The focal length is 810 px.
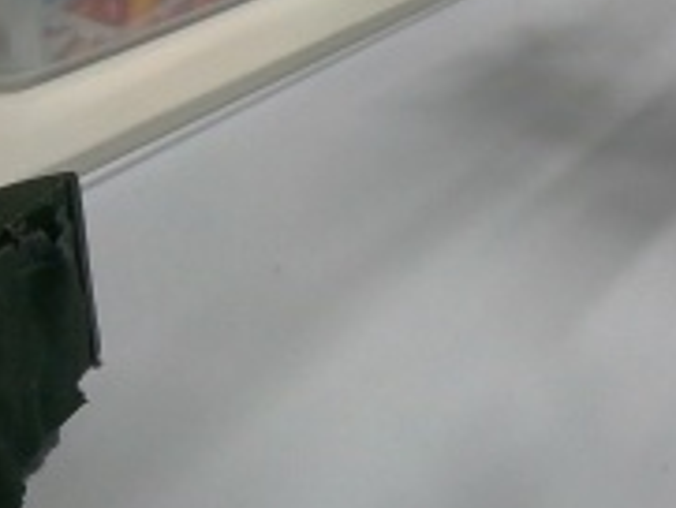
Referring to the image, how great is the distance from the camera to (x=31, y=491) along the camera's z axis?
18.7cm

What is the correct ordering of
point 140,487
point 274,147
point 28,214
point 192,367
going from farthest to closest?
point 274,147 > point 192,367 > point 140,487 > point 28,214

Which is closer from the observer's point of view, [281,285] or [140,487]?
[140,487]

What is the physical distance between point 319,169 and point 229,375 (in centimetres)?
8.8

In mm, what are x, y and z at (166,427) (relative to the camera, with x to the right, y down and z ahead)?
(-40, 41, 203)

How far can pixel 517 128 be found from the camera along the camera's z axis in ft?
1.031

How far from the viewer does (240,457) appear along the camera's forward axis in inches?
7.90

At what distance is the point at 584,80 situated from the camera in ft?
1.155

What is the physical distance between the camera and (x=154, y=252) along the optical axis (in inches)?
9.41

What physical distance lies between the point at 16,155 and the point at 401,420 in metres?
0.131

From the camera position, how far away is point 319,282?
243 mm

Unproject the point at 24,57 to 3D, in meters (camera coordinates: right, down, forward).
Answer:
(-0.093, -0.059, 0.246)

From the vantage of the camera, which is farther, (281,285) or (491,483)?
(281,285)

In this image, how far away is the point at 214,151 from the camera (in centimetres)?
27.4

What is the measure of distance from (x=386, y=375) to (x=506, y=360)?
1.45 inches

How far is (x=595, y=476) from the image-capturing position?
0.213 m

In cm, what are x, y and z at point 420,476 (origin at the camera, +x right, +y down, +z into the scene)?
(2.1, 5.4, 20.5)

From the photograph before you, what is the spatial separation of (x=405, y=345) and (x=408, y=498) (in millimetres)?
46

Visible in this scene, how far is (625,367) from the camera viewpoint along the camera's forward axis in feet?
0.787

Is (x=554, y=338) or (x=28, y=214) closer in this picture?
(x=28, y=214)

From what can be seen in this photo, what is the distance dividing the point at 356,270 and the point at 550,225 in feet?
0.249

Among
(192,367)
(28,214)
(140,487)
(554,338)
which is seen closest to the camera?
(28,214)
